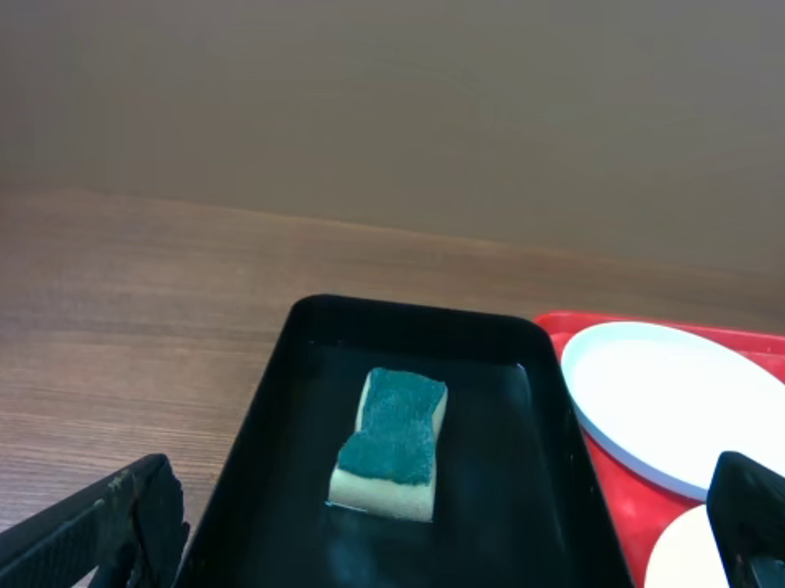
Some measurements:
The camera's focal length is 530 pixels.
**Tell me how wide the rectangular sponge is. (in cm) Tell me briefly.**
The width of the rectangular sponge is 5cm.

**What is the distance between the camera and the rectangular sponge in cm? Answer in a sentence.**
From the viewpoint of this photo, the rectangular sponge is 27cm away.

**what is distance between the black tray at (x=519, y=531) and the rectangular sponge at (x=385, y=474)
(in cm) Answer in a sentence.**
Measured point to point, the black tray at (x=519, y=531) and the rectangular sponge at (x=385, y=474) are 8cm apart.

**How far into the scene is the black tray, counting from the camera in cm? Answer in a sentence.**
Seen from the camera, the black tray lies at a depth of 29cm.

